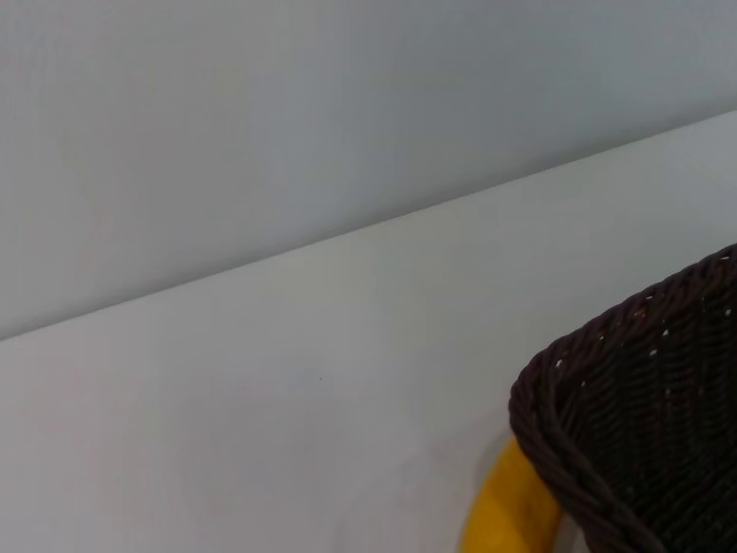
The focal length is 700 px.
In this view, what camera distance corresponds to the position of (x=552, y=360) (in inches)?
9.89

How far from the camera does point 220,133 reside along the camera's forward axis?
0.461 m

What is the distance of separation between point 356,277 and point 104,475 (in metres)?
0.203

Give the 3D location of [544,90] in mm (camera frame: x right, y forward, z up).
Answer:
(136, 523, 140)

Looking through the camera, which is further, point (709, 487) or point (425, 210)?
point (425, 210)

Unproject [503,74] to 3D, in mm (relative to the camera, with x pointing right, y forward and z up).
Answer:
(102, 503, 147)

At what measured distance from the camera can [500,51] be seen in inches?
19.27

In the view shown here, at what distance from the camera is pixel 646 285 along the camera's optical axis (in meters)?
0.440

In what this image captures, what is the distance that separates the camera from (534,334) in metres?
0.425

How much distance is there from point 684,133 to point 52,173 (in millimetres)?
461

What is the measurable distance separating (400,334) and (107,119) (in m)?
0.224

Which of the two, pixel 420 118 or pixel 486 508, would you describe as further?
pixel 420 118

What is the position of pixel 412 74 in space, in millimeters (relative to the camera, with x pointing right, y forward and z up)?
(35, 479, 140)

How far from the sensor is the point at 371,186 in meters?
0.530

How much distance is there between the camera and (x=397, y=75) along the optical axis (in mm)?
476

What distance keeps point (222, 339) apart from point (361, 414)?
119mm

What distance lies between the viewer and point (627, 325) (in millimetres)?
264

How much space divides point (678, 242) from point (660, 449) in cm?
19.3

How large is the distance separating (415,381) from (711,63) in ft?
1.187

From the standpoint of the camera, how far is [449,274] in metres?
0.478
